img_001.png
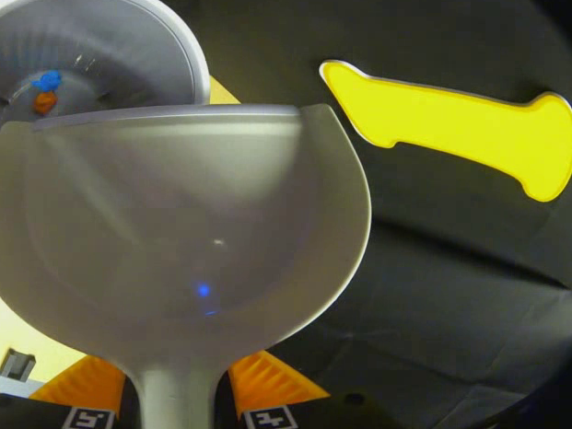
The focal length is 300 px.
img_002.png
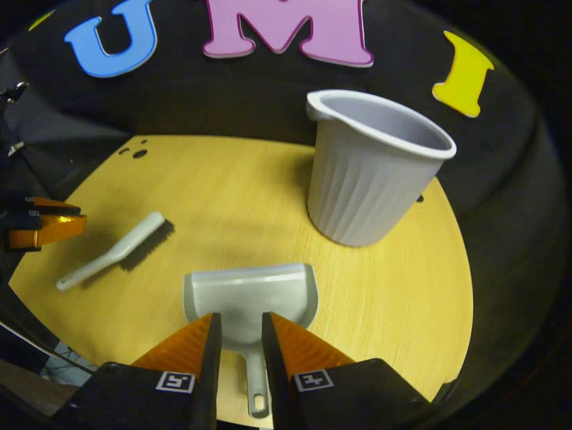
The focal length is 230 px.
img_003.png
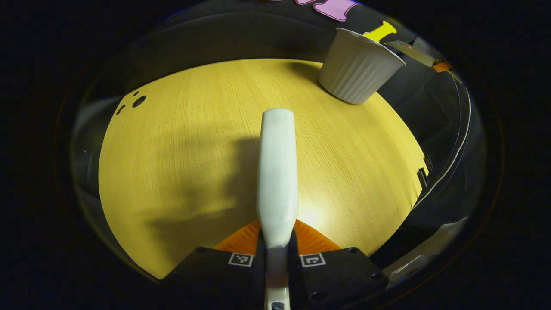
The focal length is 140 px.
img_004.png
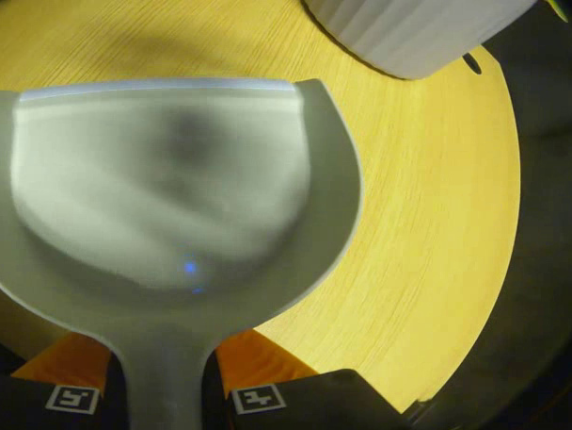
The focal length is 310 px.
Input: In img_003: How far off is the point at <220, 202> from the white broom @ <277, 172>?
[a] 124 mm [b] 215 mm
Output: [a]
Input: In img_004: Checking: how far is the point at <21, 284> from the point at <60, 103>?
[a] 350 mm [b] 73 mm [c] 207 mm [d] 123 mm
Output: [d]
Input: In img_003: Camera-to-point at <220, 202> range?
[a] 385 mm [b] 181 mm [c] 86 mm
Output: [b]
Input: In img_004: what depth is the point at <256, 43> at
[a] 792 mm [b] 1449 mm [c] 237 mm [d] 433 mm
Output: [c]
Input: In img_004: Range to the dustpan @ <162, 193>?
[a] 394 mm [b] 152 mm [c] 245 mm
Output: [b]
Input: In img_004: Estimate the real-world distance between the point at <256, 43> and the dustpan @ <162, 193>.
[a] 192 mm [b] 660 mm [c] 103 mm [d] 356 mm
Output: [a]
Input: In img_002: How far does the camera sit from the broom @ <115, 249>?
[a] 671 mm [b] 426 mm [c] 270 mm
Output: [c]
